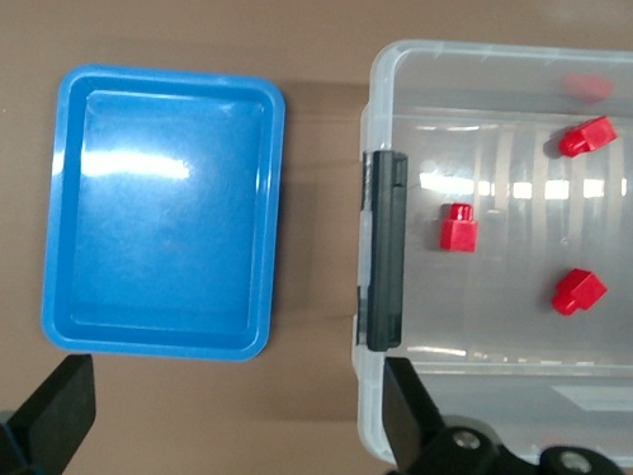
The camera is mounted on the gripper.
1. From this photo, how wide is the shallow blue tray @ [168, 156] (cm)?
It's about 26.3 centimeters across.
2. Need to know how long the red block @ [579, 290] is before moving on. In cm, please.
I make the red block @ [579, 290] about 6.0 centimeters.
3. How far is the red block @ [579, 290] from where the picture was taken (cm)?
Roughly 58.4 centimeters from the viewpoint.
